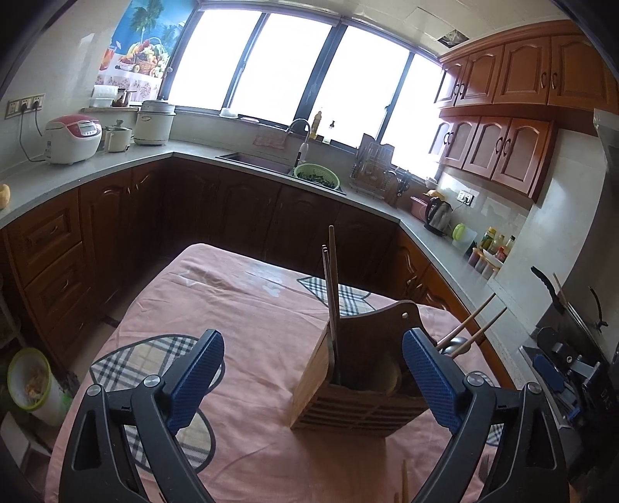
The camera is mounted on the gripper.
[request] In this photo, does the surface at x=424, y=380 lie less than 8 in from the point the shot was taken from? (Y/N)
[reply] Y
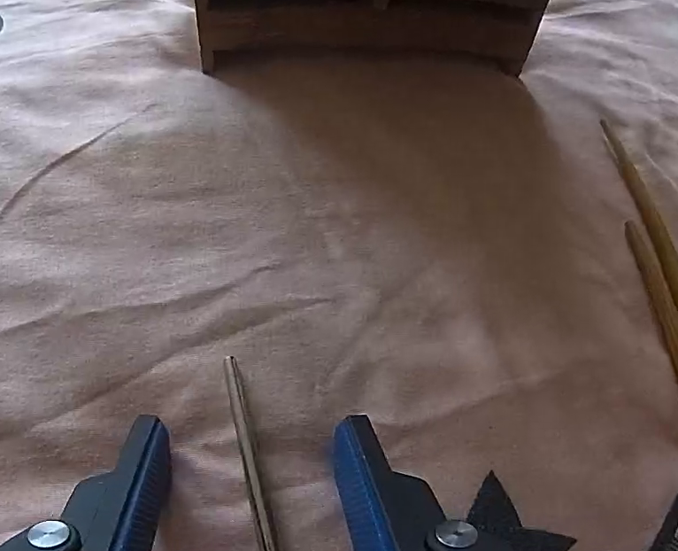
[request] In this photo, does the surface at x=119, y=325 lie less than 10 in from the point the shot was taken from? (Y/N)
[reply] Y
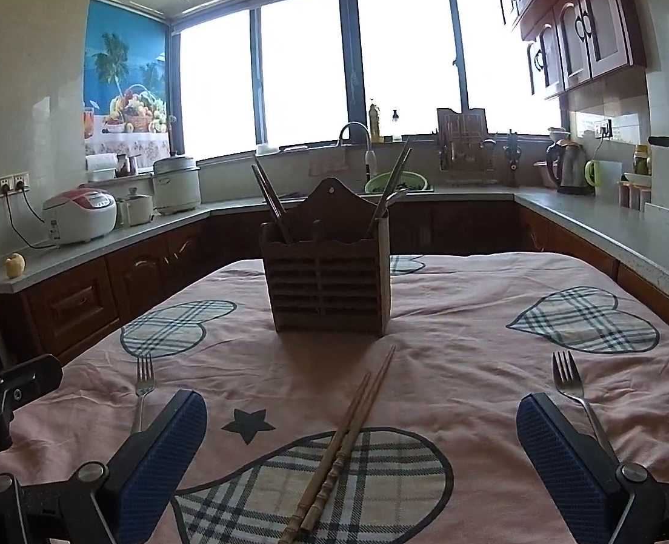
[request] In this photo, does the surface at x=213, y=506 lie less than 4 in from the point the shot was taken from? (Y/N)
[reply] N
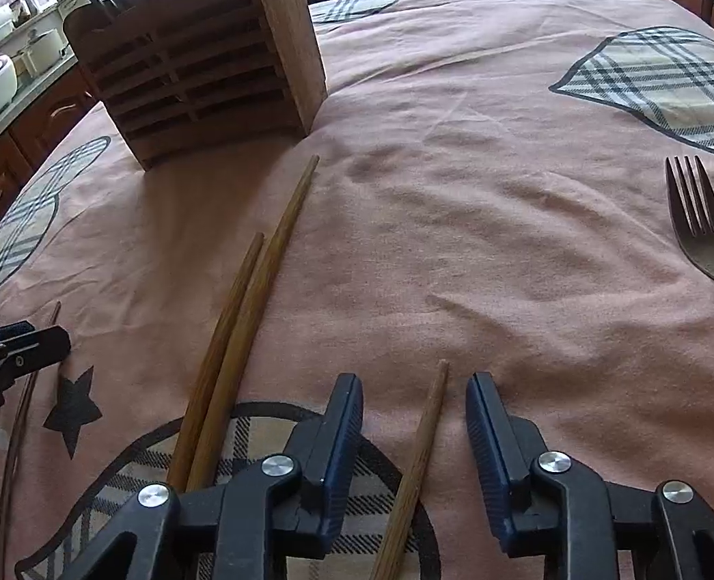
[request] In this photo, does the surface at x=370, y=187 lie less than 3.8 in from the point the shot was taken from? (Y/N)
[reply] N
